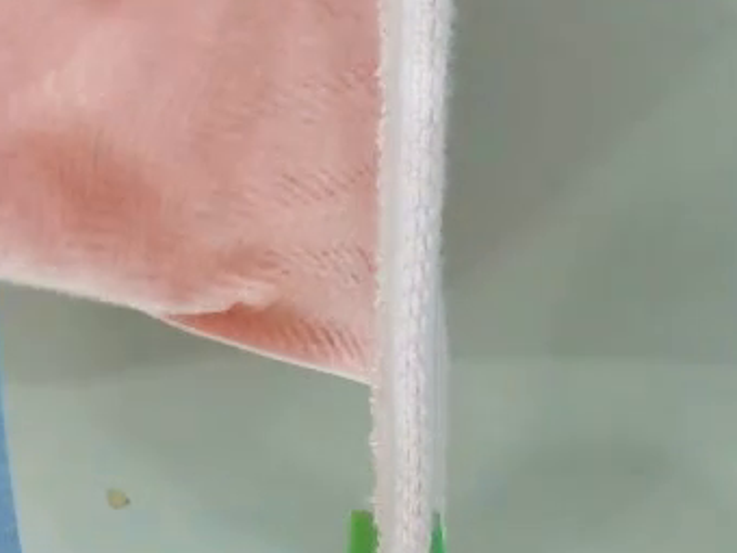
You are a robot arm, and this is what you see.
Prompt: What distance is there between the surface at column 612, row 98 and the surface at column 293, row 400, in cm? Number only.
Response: 27.5

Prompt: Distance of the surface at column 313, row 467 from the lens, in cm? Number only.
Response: 51.6

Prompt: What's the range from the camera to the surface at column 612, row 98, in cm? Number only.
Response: 43.2

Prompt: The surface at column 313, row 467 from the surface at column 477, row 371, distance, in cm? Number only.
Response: 13.1

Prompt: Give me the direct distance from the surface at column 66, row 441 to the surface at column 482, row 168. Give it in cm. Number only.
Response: 36.4

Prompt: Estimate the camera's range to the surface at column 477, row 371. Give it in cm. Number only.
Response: 48.0

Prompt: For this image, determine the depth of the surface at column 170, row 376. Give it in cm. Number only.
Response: 52.7

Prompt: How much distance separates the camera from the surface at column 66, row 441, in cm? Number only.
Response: 55.8

